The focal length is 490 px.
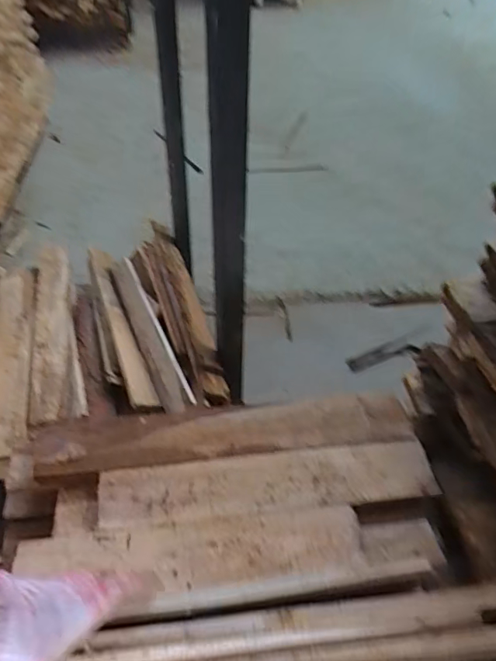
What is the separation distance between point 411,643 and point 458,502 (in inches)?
7.88

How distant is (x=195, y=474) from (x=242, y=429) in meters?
0.08

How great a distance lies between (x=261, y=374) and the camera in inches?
61.07

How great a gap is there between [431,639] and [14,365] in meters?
0.95

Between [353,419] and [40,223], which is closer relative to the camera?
[353,419]

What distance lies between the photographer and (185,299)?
1.16m

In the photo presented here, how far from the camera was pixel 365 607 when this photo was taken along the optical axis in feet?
1.30

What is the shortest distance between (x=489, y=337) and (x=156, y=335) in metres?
0.82

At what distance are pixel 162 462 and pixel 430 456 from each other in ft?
1.13

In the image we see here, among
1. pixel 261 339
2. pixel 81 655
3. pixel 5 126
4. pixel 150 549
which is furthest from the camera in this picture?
pixel 5 126

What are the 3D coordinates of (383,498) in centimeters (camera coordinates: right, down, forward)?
(15.0, 18.6, 54.5)

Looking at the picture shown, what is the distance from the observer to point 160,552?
500 millimetres

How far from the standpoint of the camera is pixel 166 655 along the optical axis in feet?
1.23

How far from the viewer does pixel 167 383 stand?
1063mm

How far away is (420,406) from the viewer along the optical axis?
26.08 inches

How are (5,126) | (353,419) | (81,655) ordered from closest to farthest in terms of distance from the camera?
(81,655) < (353,419) < (5,126)

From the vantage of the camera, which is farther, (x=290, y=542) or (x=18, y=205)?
(x=18, y=205)

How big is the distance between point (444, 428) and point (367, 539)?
0.633 feet

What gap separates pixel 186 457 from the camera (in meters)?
0.57

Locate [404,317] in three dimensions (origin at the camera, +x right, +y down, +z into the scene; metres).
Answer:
(0.504, -0.041, 1.593)

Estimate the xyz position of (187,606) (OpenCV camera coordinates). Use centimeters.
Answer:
(-4.9, 22.3, 39.9)

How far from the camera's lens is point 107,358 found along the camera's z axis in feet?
3.67
